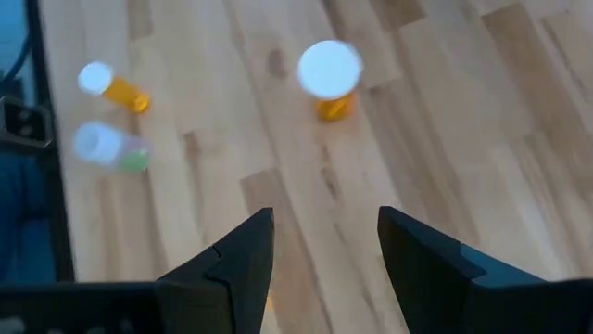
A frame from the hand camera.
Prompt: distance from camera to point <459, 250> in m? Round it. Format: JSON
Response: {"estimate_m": 0.07}

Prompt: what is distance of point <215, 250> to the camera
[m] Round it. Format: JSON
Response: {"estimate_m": 0.07}

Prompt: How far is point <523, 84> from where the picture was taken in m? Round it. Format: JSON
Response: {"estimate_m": 0.26}

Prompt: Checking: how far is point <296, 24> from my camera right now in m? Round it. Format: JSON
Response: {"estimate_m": 0.30}

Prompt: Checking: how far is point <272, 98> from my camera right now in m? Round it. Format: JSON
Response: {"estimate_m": 0.29}

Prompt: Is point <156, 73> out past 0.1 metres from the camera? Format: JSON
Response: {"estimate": true}

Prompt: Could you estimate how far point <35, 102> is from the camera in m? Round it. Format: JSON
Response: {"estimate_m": 0.33}

